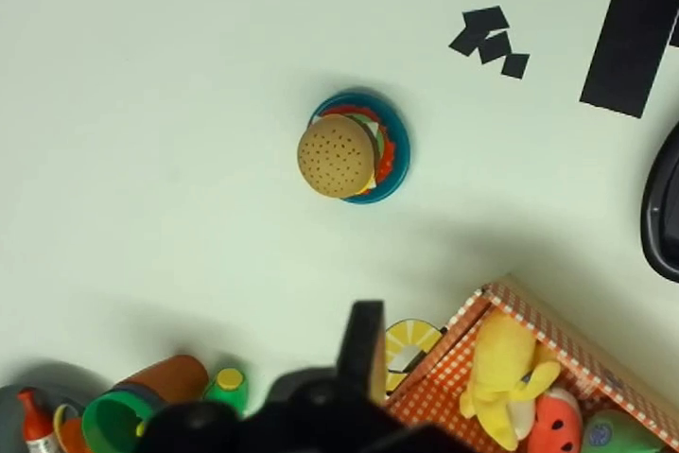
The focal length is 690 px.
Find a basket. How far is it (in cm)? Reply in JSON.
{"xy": [605, 387], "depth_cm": 52.5}
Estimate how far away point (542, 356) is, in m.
0.601
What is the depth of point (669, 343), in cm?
60.5
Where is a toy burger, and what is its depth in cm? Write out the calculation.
Position in the image: (353, 148)
Opposite edges: (307, 125), (405, 173)
Size in the image = sqrt((405 - 307)^2 + (173 - 125)^2) = 109 px
Real size: about 9.6 cm
Distance from the camera = focal length * real size / size in the image = 690 * 9.6 / 109 = 60.8 cm
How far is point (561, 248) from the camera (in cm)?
60.5
